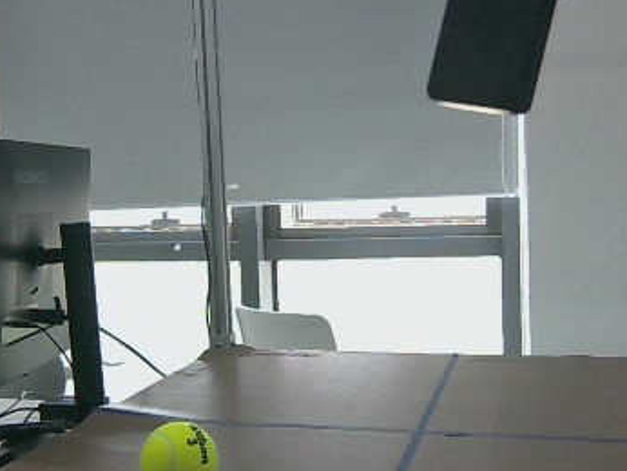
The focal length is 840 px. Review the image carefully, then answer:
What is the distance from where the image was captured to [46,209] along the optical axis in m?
1.22

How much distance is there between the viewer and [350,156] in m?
2.59

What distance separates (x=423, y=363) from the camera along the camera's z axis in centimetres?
123.7

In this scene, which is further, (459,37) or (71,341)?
(71,341)

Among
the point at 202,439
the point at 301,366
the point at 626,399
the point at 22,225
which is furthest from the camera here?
the point at 301,366

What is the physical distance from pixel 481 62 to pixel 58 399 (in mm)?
1330

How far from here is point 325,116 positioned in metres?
2.59

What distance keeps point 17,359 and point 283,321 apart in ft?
3.37

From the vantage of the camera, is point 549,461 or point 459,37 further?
point 549,461

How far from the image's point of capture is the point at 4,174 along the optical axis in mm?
1088

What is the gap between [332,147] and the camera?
8.524 feet

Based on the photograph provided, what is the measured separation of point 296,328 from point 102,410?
1.06 m

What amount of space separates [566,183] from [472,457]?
5.479ft

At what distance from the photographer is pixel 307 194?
8.643 ft

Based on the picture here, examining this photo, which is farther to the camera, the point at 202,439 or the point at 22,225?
the point at 22,225

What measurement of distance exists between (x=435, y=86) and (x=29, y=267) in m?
1.07

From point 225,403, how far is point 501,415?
34.1 centimetres

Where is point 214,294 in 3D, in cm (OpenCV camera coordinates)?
(-16.3, 9.7, 139.2)

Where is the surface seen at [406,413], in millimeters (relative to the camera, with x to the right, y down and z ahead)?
(110, 211, 989)

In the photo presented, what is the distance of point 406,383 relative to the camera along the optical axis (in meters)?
1.13

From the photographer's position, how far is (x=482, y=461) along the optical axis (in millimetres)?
820

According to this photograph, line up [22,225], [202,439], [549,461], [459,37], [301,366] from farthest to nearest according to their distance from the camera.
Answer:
[301,366], [22,225], [549,461], [202,439], [459,37]

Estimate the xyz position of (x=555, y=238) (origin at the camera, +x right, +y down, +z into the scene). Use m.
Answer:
(0.688, 0.008, 2.380)
